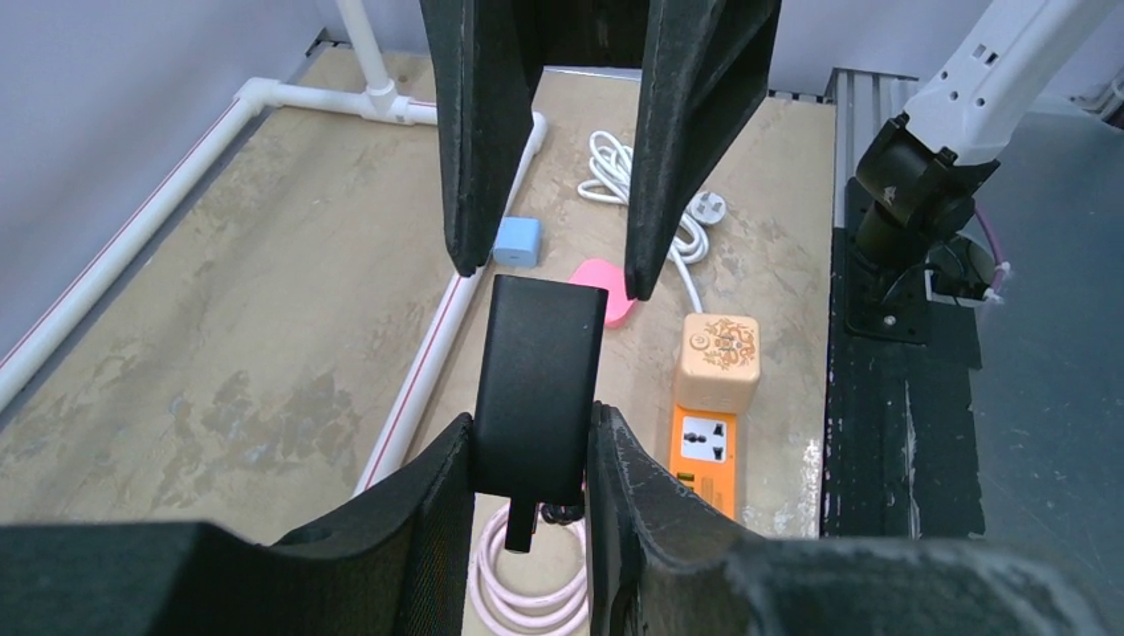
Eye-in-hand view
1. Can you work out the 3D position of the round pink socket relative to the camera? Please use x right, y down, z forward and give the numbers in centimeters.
(3.8, -4.6, 54.8)
